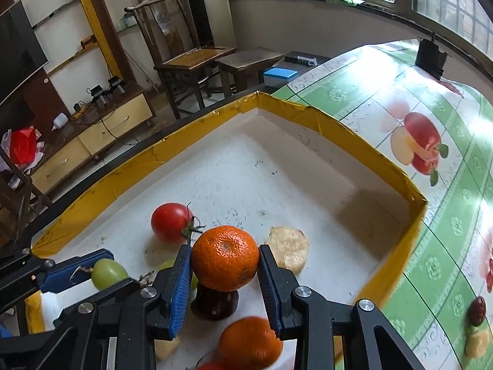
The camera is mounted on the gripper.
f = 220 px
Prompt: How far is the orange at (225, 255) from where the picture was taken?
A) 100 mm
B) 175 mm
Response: A

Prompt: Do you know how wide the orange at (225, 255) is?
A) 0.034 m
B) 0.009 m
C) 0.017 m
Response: A

